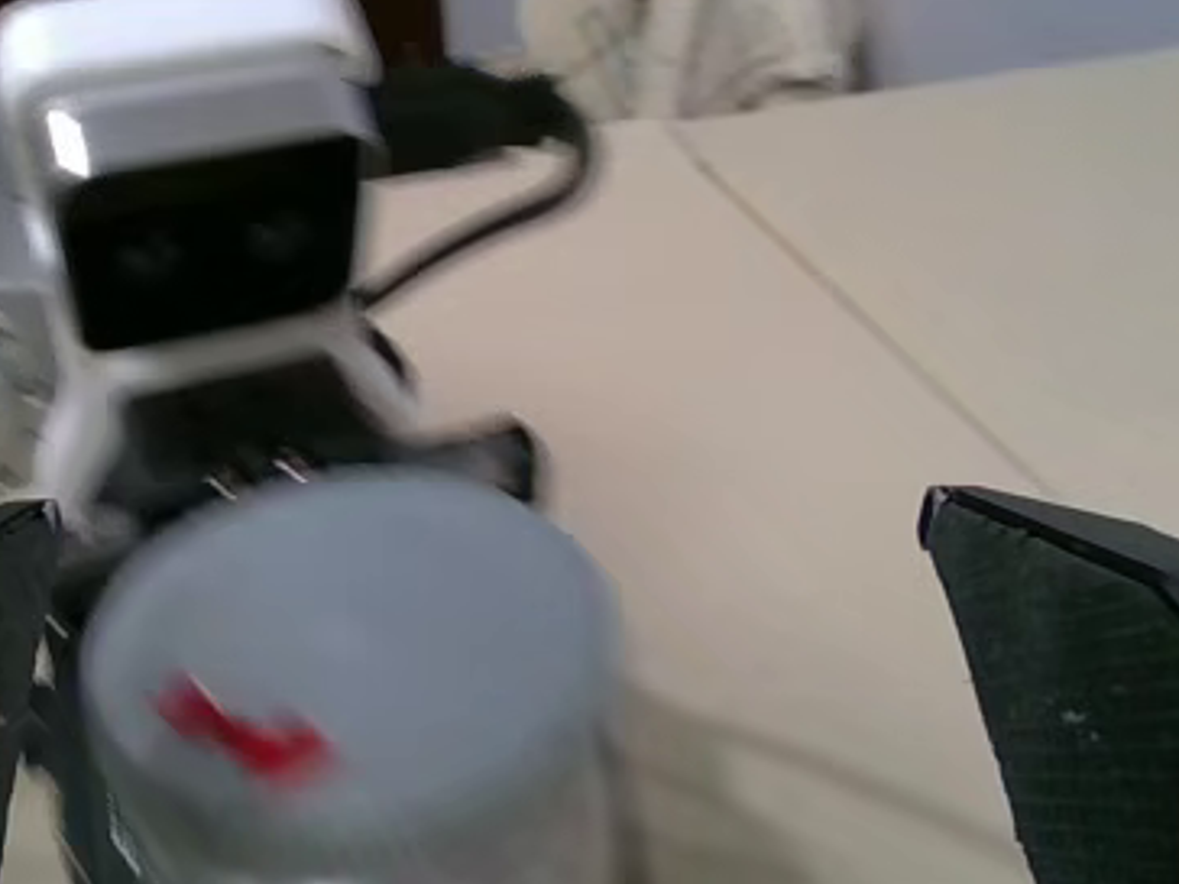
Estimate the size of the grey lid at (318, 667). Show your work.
Actual span ~ 4.7 cm
Opposite edges: (90, 700), (613, 626)
Apparent span = sqrt((613 - 90)**2 + (700 - 626)**2) = 528 px
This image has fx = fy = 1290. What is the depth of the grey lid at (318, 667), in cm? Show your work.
Distance = focal length * actual span / apparent span = 1290 * 4.7 / 528 = 11.5 cm
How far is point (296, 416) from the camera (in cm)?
18.8
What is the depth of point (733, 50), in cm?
121.6
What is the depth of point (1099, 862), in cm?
7.9
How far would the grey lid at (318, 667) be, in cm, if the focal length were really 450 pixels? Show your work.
Distance = focal length * actual span / apparent span = 450 * 4.7 / 528 = 4.0 cm
